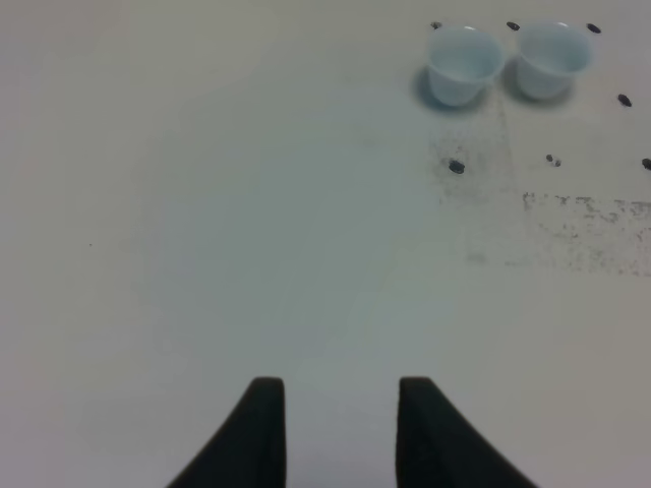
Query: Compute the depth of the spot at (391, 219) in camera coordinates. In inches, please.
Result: 16.4 inches
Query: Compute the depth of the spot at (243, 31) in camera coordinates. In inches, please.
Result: 19.6 inches
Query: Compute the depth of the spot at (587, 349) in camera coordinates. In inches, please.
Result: 15.0 inches
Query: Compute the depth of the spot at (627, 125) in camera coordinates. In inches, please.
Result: 18.9 inches
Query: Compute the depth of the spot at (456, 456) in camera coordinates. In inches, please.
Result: 3.5 inches
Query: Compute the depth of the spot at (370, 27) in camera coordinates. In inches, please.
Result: 20.2 inches
